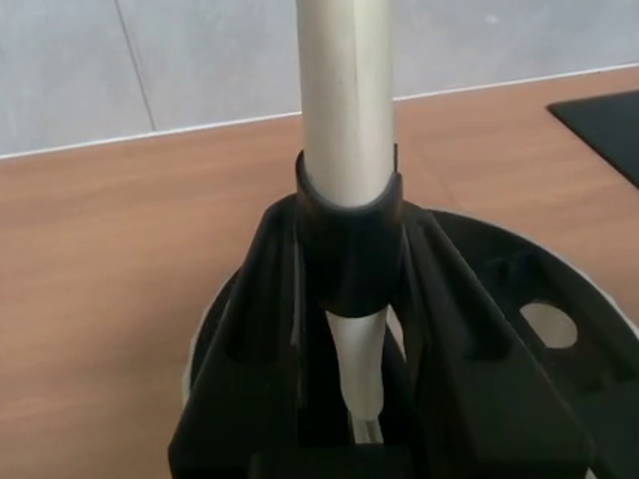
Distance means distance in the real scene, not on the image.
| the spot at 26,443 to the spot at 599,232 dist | 46.9 centimetres |
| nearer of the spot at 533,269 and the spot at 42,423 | the spot at 533,269 |
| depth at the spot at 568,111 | 55.3 centimetres |
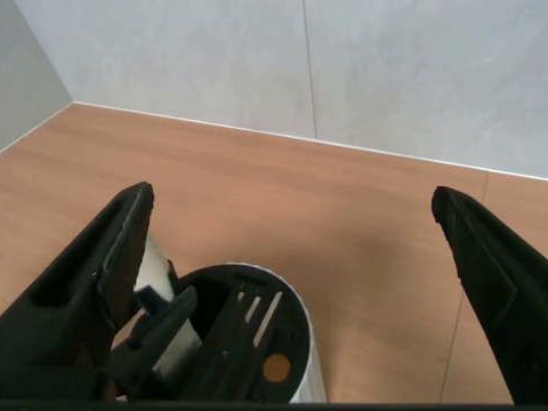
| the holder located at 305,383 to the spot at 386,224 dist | 38.2 centimetres |
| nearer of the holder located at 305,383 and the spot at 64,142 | the holder located at 305,383 |
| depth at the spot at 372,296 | 51.3 centimetres |
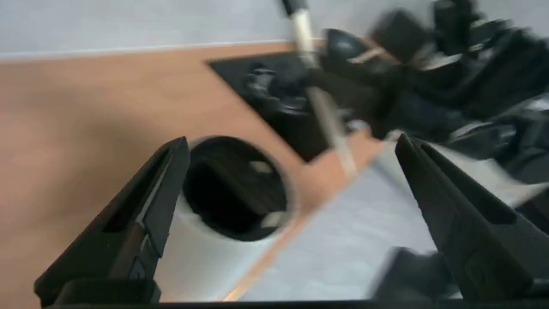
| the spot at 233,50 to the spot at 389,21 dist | 94.3 centimetres |
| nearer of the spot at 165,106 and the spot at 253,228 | the spot at 253,228 |
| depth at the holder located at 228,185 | 31.2 centimetres |
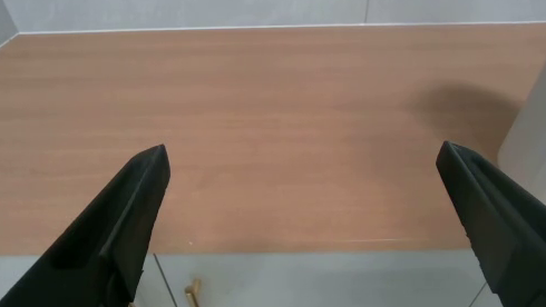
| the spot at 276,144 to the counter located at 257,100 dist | 11.8 centimetres |
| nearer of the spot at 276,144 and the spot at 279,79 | the spot at 276,144 |
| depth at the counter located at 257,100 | 57.4 centimetres |
